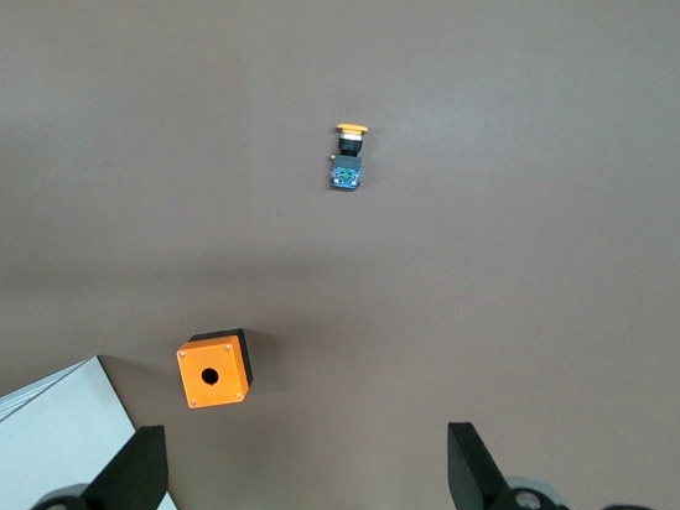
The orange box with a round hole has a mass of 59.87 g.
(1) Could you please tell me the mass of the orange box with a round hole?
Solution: The orange box has a mass of 59.87 g.
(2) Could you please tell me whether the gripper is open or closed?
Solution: The gripper is open.
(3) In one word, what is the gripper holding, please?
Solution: Nothing
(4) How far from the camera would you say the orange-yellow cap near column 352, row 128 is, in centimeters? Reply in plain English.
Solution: The orange-yellow cap near column 352, row 128 sits about 57.7 cm away.
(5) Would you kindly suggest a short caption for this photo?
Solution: Button parts on a plain grey surface
